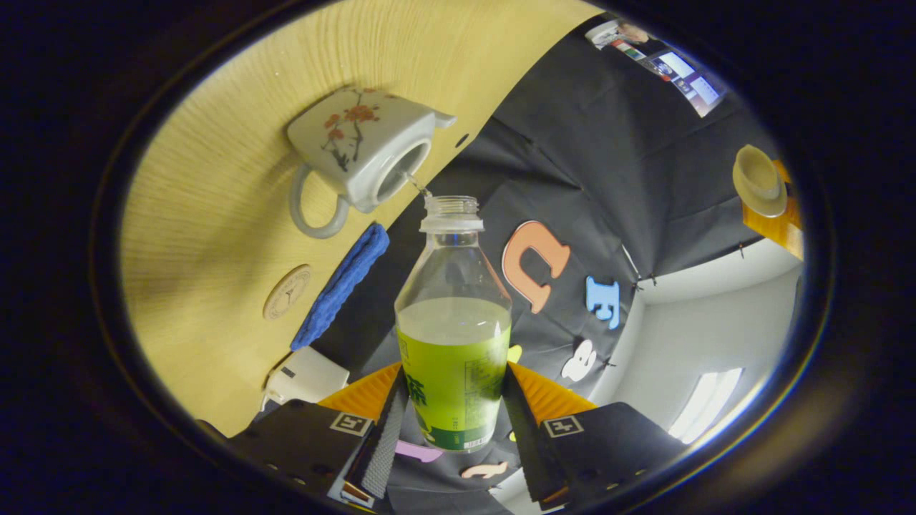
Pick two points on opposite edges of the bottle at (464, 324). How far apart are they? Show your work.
True size ≈ 5.4 cm
Edge pixels: (396, 324), (510, 324)
Size in the image = 510 − 396 = 114 px
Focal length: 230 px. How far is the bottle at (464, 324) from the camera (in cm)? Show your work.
Depth = focal length × true size / size in the image = 230 × 5.4 / 114 = 10.9 cm
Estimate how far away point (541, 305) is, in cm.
88.3
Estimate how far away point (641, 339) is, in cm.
194.8
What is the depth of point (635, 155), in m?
0.58
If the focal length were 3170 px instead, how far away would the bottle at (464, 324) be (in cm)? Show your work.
Depth = focal length × true size / size in the image = 3170 × 5.4 / 114 = 150.2 cm
